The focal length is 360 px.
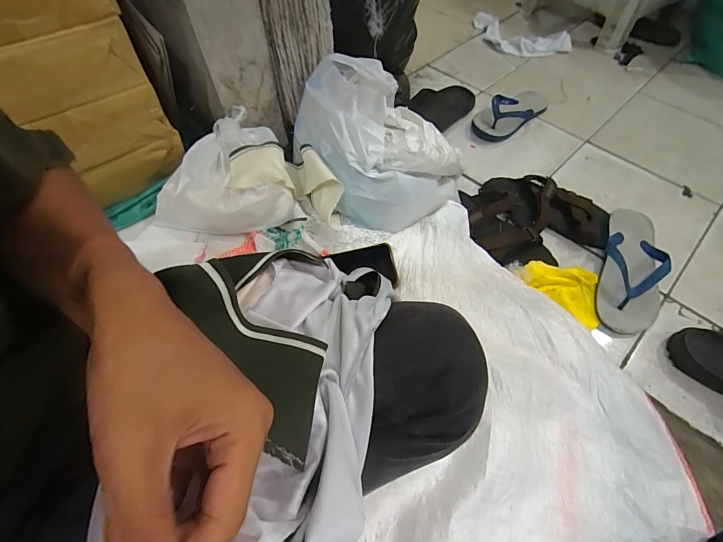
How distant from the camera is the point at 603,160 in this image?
80.9 centimetres

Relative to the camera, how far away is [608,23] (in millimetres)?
1033

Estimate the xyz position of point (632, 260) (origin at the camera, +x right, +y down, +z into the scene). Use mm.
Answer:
(501, -19, 666)

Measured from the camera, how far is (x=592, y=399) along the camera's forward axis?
1.544ft

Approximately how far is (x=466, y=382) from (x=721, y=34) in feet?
4.847

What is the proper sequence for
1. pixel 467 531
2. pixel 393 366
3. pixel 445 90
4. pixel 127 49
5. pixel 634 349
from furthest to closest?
1. pixel 445 90
2. pixel 634 349
3. pixel 127 49
4. pixel 467 531
5. pixel 393 366

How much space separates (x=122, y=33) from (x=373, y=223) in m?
0.433

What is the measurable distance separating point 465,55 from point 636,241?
744 mm

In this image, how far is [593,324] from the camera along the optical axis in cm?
60.3

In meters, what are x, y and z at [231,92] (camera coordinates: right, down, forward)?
(-0.218, -0.299, 0.604)

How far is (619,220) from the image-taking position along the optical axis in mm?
681

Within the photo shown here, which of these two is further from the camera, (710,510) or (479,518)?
(710,510)

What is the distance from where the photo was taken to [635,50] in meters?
1.042

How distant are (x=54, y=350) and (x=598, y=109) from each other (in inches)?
44.84

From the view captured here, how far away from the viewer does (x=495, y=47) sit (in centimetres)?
106.7

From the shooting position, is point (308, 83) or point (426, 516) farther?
point (308, 83)

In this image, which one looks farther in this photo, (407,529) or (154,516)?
(407,529)

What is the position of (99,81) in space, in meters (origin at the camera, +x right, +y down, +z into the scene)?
(-0.357, -0.259, 0.490)

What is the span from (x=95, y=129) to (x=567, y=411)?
2.471 feet

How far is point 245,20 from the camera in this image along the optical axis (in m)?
0.550

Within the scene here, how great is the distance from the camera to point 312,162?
598 millimetres

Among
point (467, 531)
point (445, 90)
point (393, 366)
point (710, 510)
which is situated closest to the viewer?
point (393, 366)

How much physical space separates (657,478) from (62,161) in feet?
2.191
